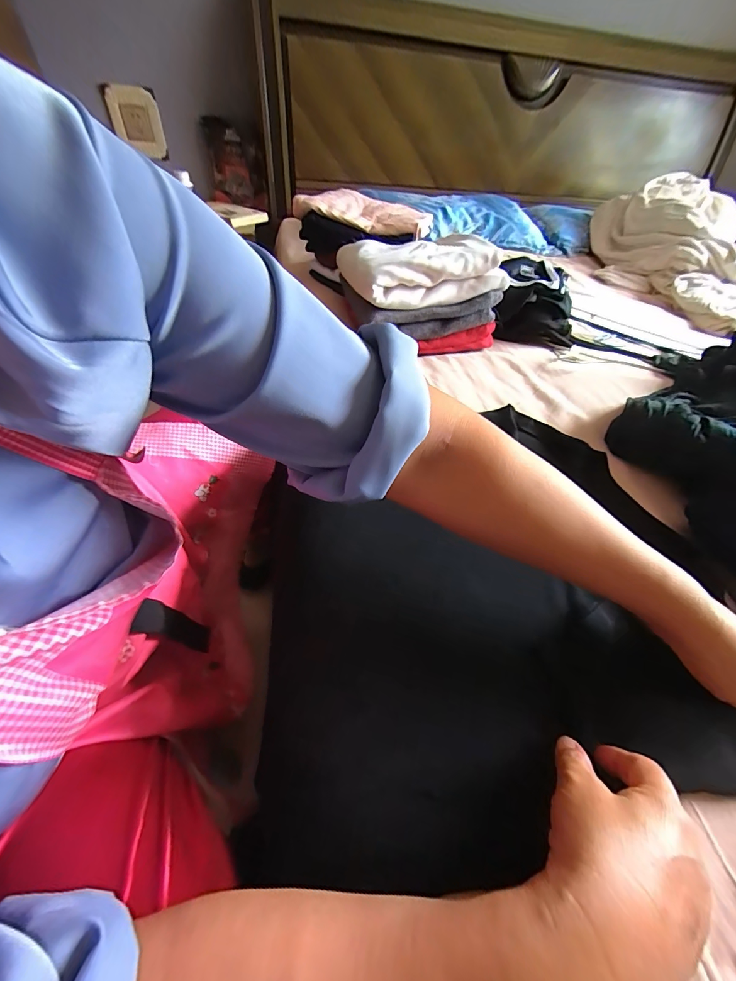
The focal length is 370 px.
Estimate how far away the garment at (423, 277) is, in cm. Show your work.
Endpoints: (336, 269), (501, 260)
Actual size ≈ 32.2 cm
Size in the image = √((501 - 336)² + (269 - 260)²) = 165 px
Distance from the camera = focal length × actual size / size in the image = 370 × 32.2 / 165 = 72.2 cm
